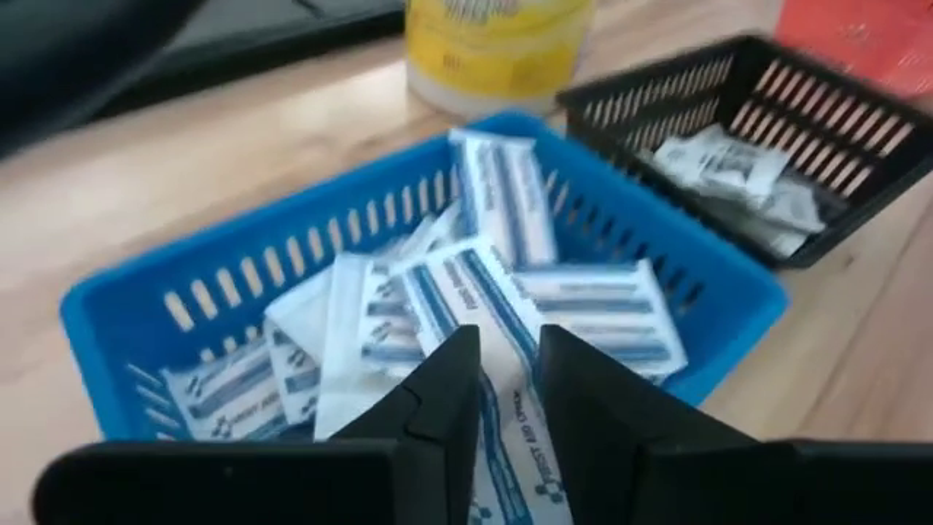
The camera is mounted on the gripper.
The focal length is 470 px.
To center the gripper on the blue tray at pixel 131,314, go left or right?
Left, as far as I can tell.
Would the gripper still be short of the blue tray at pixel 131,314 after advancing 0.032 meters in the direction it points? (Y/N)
N.
